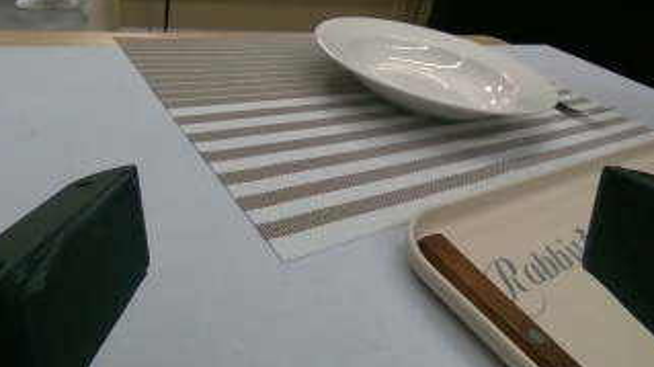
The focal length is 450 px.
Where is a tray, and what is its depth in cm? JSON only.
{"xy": [515, 226], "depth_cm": 25.1}
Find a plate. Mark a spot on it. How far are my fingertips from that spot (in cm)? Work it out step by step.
Where the fingertips would meet: at (357, 182), depth ≈ 11.2 cm
Plate: at (431, 70), depth ≈ 44.9 cm
Ahead = object depth − fingertip depth = 44.9 − 11.2 = 33.7 cm
Right of the fingertips ≈ 10.5 cm
Down from the fingertips ≈ -10.7 cm
Total distance = √(ahead² + right² + down²) = √(33.7² + 10.5² + (-10.7)²) = 36.9 cm
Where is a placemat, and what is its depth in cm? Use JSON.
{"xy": [329, 160], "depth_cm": 27.8}
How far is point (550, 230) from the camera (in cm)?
25.4
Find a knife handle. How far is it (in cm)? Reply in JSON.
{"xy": [445, 259], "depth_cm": 19.7}
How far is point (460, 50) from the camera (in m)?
0.459
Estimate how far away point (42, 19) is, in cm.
237.7
